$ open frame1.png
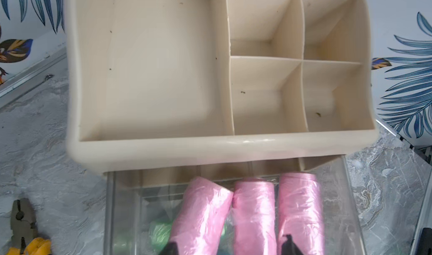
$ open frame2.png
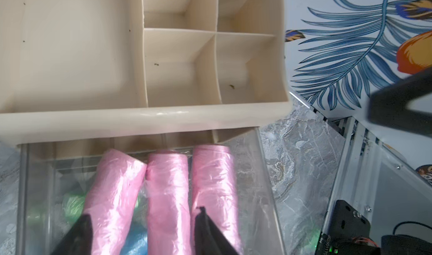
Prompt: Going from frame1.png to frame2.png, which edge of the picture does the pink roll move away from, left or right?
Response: Right.

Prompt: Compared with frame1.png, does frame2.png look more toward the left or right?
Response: Right.

